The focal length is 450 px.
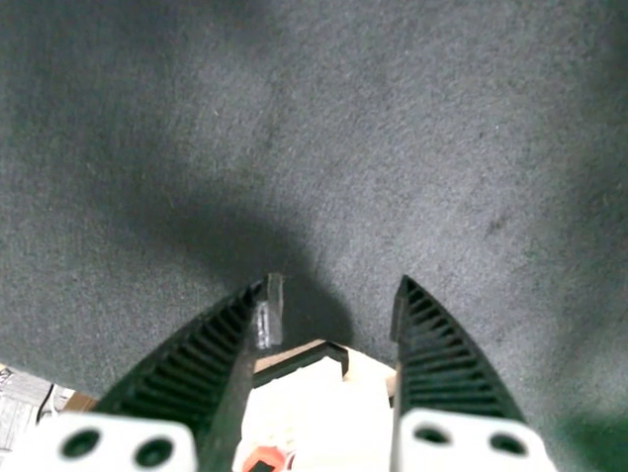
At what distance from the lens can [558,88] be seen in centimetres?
17.7

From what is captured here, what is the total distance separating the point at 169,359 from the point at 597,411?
0.255 metres

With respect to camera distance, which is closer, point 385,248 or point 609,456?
point 385,248

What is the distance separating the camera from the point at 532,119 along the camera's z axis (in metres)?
0.182

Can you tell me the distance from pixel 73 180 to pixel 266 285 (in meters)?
0.115

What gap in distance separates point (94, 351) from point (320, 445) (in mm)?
124

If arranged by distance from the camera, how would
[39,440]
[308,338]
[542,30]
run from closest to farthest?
1. [39,440]
2. [542,30]
3. [308,338]

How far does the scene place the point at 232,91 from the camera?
175mm

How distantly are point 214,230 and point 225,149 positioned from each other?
0.037 metres

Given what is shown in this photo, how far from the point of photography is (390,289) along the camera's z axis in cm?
21.5

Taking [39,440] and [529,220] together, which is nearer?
[39,440]

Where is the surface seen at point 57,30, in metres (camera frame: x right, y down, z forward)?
(-0.095, -0.076, 0.165)

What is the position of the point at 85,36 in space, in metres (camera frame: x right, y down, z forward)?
(-0.085, -0.074, 0.166)

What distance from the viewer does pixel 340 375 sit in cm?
22.3

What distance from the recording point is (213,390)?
0.301 ft

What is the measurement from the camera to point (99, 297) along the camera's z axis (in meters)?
0.215

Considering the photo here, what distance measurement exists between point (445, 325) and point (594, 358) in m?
0.175

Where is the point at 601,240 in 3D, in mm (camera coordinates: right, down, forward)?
(130, 2, 206)

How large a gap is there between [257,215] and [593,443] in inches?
9.31

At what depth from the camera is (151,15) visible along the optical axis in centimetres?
16.3

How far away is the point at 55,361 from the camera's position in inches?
9.06

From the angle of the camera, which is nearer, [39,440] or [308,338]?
[39,440]

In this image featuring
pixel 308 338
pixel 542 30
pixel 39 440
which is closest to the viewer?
pixel 39 440
